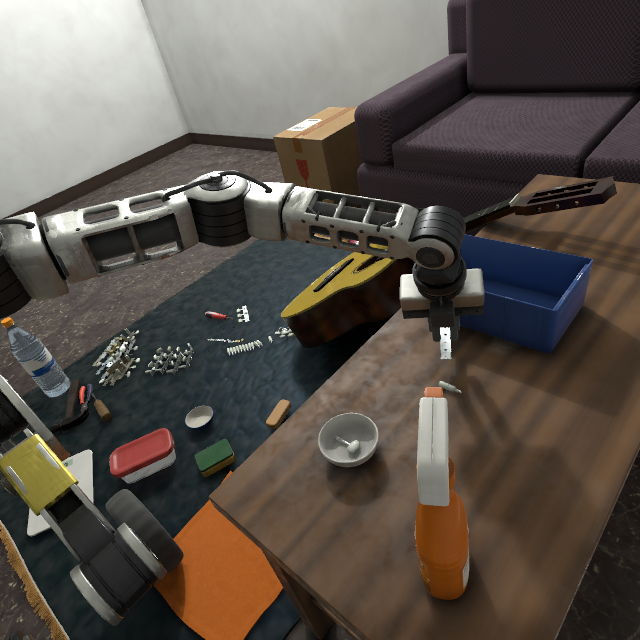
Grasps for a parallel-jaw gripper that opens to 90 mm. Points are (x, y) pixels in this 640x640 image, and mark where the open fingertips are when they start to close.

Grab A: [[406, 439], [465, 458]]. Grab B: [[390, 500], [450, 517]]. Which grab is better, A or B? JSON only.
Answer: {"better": "A", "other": "misses"}

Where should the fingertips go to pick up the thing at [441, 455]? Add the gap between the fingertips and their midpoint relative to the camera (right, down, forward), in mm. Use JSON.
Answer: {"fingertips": [[408, 447], [462, 450]], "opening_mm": 47, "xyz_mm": [101, 113, 417]}

